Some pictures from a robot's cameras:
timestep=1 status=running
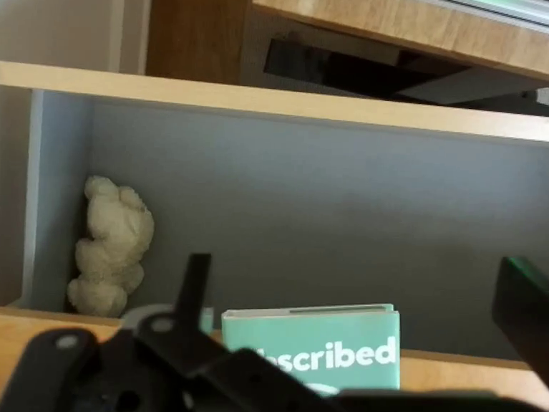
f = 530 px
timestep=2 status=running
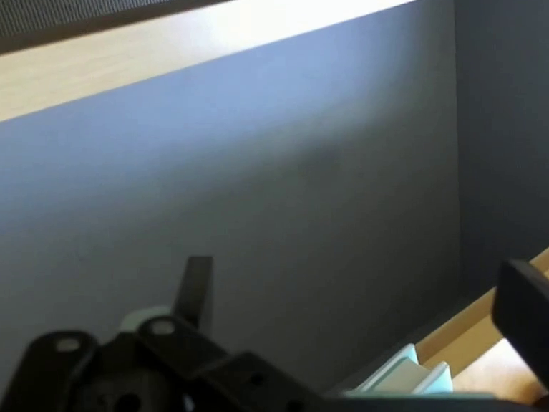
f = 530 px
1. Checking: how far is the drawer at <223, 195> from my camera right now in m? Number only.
0.480
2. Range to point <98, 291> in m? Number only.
0.431
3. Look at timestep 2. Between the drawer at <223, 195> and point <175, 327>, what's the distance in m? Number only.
0.369
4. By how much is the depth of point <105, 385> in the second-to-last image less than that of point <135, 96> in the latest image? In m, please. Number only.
0.296
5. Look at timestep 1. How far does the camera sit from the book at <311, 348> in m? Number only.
0.478
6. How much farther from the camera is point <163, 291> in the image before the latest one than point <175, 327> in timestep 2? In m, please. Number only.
0.631
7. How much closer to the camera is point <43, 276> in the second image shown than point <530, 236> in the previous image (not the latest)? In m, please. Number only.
0.326
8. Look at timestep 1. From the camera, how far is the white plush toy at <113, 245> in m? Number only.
0.657
